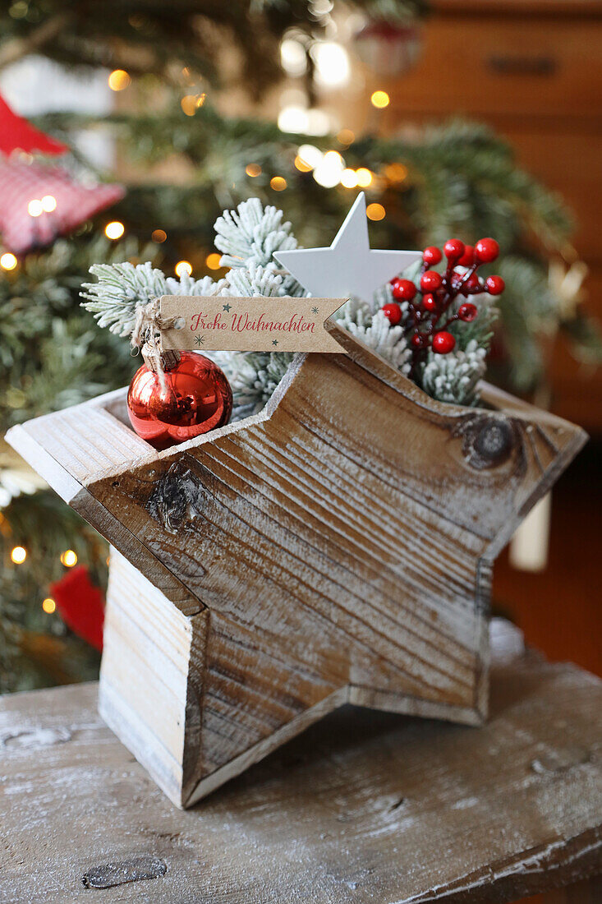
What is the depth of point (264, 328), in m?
0.460
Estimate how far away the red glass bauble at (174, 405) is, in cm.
47.5
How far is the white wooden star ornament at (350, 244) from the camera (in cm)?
51.7
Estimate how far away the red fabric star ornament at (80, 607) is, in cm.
73.0
